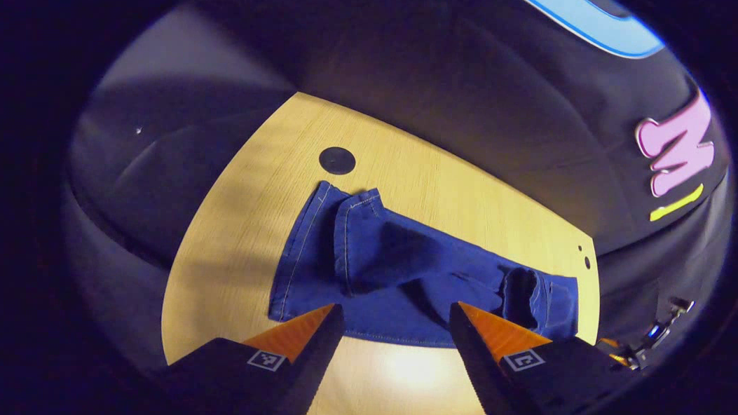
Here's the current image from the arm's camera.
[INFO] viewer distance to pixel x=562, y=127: 0.21 metres
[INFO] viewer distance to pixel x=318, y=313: 0.13 metres
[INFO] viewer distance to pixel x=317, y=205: 0.33 metres
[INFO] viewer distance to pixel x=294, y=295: 0.26 metres
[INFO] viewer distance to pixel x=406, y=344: 0.27 metres
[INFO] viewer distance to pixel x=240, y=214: 0.29 metres
